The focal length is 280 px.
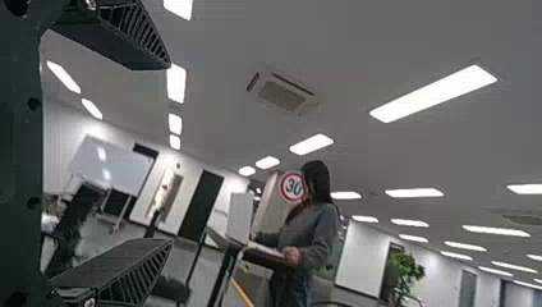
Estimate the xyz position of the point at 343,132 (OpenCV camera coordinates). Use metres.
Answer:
(0.984, -0.287, 3.995)

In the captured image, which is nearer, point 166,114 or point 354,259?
point 166,114

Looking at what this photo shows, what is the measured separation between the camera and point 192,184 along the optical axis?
7.601 meters

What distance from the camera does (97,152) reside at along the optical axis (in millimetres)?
6743

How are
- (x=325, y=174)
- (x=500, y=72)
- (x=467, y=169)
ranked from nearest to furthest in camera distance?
1. (x=325, y=174)
2. (x=500, y=72)
3. (x=467, y=169)

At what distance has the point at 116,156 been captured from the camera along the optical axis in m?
6.840

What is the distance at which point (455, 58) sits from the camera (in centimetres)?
225.7

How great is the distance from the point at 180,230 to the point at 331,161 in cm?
452.2

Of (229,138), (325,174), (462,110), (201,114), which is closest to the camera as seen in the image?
(325,174)

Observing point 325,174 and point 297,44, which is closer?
point 325,174

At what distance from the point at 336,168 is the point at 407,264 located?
3577 millimetres

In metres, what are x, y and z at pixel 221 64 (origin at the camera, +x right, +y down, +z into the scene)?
(-0.651, -1.080, 3.410)

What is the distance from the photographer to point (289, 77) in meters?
3.210

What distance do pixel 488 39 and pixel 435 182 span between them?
119.57 inches

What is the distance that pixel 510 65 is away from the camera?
216.8 cm

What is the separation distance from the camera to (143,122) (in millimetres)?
6116

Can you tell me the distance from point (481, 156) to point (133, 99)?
5.544 meters

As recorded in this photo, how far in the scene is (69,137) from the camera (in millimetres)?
6813

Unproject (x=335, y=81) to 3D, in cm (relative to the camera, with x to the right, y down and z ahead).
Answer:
(66.1, -77.4, 301.7)

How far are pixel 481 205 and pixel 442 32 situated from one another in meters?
3.979

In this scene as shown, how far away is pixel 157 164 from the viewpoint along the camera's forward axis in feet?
24.472

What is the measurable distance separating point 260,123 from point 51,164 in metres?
5.452

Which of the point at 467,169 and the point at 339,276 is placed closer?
the point at 467,169
